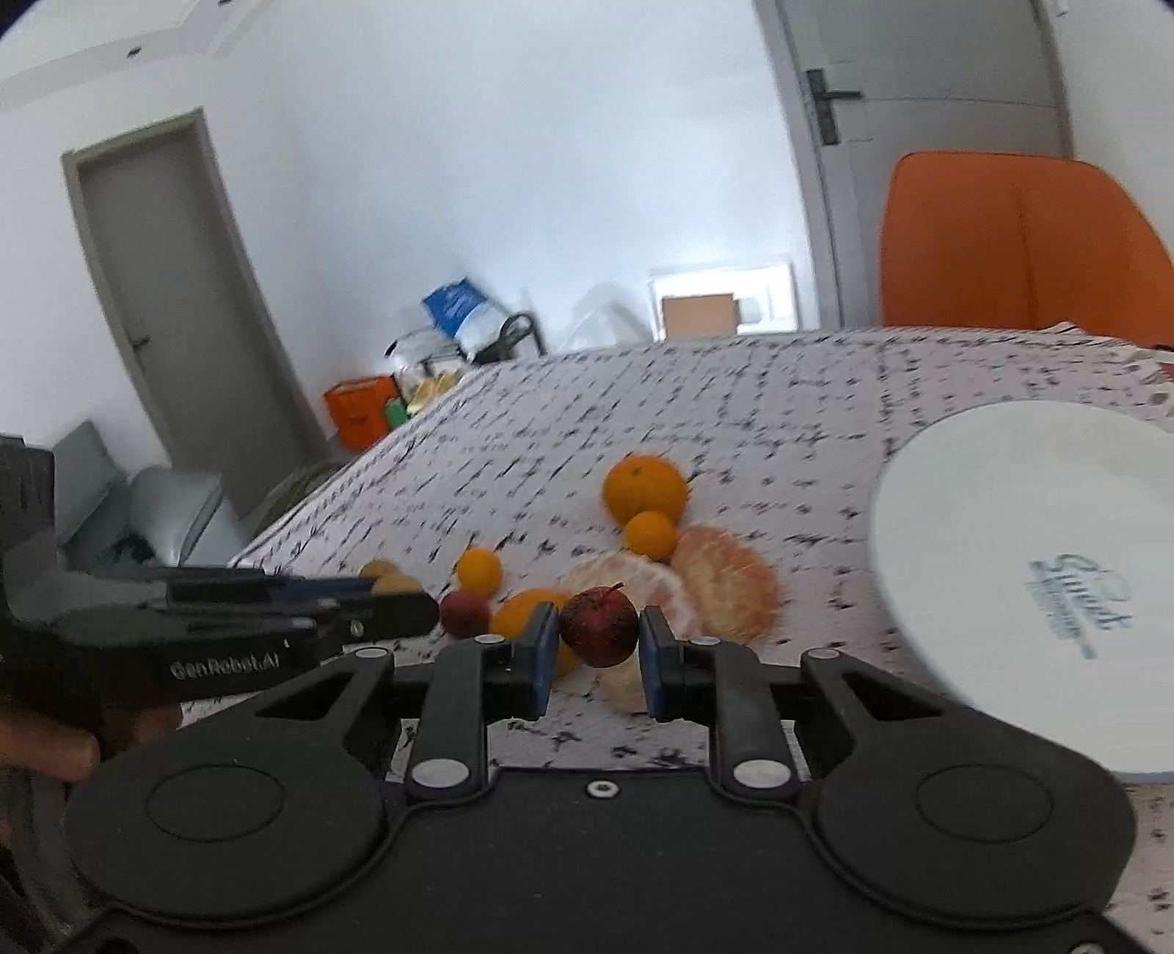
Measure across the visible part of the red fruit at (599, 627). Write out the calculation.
Physical size ≈ 1.8 cm
Edge pixels: (567, 644), (635, 610)
Apparent size = sqrt((635 - 567)^2 + (644 - 610)^2) = 76 px
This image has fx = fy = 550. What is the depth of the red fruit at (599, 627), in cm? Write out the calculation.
Distance from the camera = focal length * physical size / apparent size = 550 * 1.8 / 76 = 13.0 cm
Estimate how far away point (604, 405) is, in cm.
42.7
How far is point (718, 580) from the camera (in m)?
0.220
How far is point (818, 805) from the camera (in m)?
0.049
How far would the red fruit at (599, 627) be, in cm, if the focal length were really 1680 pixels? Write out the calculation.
Distance from the camera = focal length * physical size / apparent size = 1680 * 1.8 / 76 = 39.8 cm
